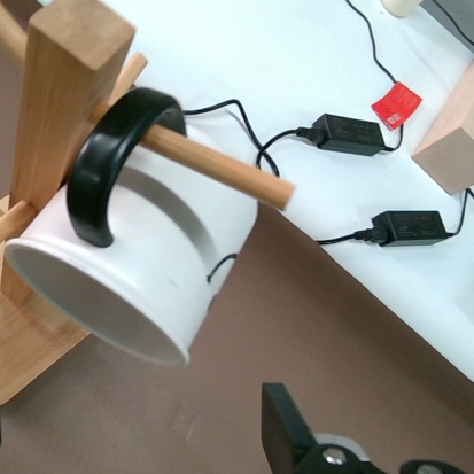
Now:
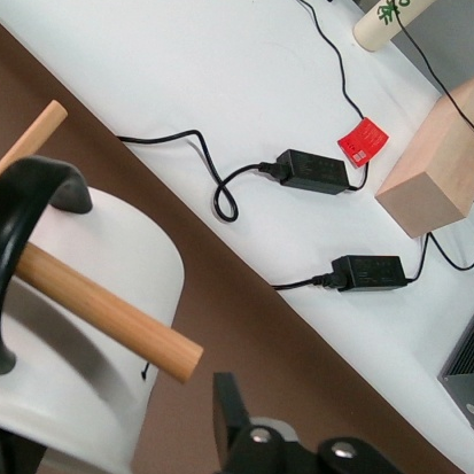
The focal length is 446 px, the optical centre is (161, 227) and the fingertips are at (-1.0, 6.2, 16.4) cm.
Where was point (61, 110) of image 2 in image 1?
[143, 60]
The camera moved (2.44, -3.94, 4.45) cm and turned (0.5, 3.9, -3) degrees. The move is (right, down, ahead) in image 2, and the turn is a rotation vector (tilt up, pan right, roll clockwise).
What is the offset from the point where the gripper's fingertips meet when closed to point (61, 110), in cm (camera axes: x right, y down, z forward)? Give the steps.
In image 1: (143, 60)
Lens distortion: small
Corrected for the turn = (143, 60) rotated by (-0.5, -3.9, 3) degrees = (121, 62)
Disparity in x = 121 − 61 = 60 px
Pixels from centre = 121 − 161 = -40 px
Depth = (focal length × move right − pixels from centre × move ahead) ÷ disparity = (446 × 2.44 − (-40) × 4.45) ÷ 60 = (1088.24 − (-178)) ÷ 60 = 1266.24 ÷ 60 = 21.1 cm
Right of the camera = (x − centre x) × depth ÷ focal length = (61 − 161) × 21.1 ÷ 446 = -4.7 cm
Down from the camera = (y − centre y) × depth ÷ focal length = (110 − 227) × 21.1 ÷ 446 = -5.5 cm
From the fingertips = (right, down, depth) − fingertips = (-4.7, -5.5, 21.1) − (-1.0, 6.2, 16.4) = (-3.7, -11.7, 4.7) cm
Between the fingers? no
